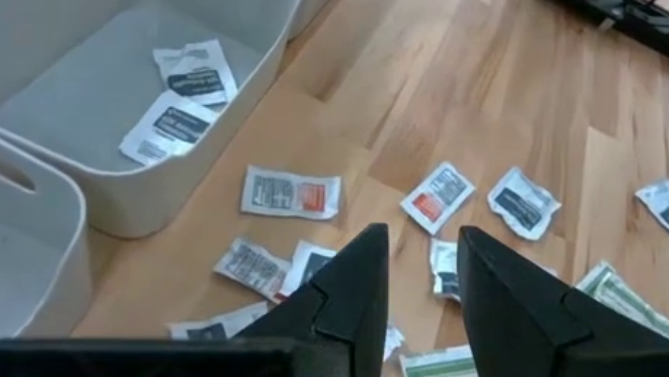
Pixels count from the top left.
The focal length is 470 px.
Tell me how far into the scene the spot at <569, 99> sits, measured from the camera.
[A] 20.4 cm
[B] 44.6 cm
[B] 44.6 cm
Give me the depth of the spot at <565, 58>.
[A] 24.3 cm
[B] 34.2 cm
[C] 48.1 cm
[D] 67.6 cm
[C] 48.1 cm
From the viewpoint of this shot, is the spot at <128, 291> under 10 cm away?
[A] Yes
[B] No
[B] No
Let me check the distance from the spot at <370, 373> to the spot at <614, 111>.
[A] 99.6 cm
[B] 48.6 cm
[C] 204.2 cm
[B] 48.6 cm
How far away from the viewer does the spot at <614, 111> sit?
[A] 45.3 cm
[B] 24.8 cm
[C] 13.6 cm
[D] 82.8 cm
[A] 45.3 cm
